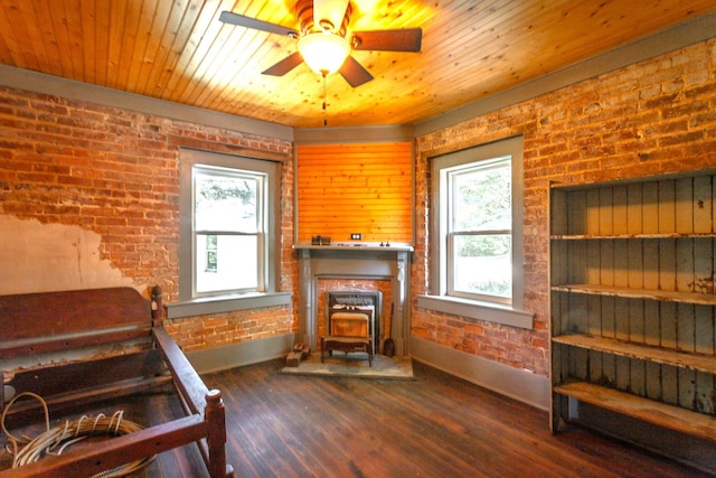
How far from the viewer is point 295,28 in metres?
2.24

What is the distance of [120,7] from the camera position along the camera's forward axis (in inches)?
79.8

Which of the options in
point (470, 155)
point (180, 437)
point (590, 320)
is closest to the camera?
point (180, 437)

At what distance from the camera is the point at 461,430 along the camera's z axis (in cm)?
254

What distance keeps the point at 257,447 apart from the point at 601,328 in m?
2.72

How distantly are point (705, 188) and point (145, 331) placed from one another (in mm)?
4598

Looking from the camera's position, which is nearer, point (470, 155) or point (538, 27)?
point (538, 27)

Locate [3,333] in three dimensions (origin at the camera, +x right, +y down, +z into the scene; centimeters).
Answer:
(-285, 76, 268)

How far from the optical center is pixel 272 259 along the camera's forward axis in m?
4.22

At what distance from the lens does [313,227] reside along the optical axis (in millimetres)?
4270

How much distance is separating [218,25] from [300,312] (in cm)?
315

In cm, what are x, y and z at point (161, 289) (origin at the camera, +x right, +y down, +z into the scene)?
(-203, 52, 345)

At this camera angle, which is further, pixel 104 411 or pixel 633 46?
pixel 104 411

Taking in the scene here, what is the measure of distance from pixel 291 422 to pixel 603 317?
102 inches

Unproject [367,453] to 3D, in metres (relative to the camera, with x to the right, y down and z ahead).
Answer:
(0.06, 1.46, 2.26)

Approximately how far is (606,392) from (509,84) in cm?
265

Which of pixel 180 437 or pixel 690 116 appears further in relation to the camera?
pixel 690 116

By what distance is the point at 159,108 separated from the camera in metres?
3.43

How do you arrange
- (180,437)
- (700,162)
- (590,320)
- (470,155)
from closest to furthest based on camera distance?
1. (180,437)
2. (700,162)
3. (590,320)
4. (470,155)

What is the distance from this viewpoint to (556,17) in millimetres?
2129

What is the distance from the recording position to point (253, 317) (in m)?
3.99

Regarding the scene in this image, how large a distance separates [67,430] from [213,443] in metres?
1.58

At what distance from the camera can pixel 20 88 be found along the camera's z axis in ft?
9.16
